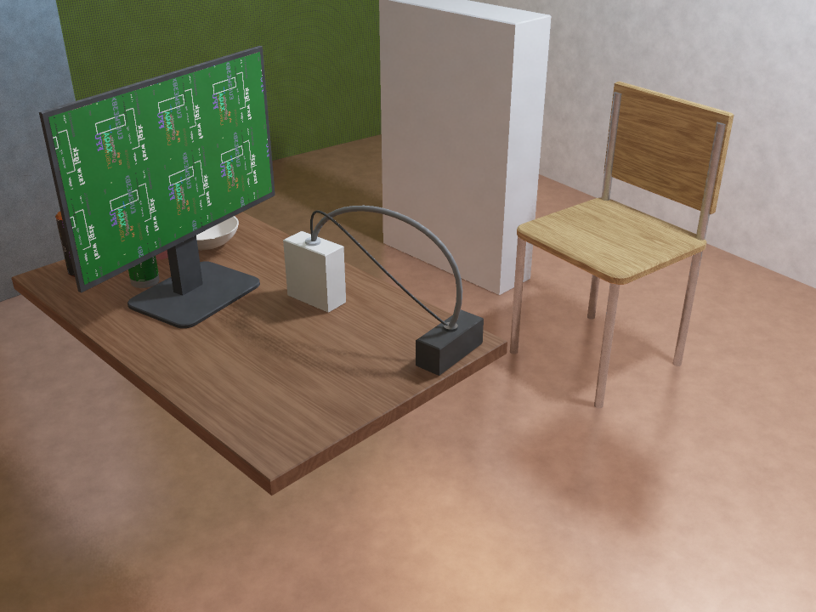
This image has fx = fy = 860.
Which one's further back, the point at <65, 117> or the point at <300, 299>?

It would be the point at <300, 299>.

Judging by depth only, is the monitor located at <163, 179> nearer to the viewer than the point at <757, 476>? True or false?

True.

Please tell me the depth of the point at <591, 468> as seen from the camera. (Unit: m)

It's roughly 2.40m from the lens.

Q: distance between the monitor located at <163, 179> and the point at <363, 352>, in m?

Just about 0.47m.

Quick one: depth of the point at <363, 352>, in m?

I'd say 1.52m.

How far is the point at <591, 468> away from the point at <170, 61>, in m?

About 2.74m, straight-line.

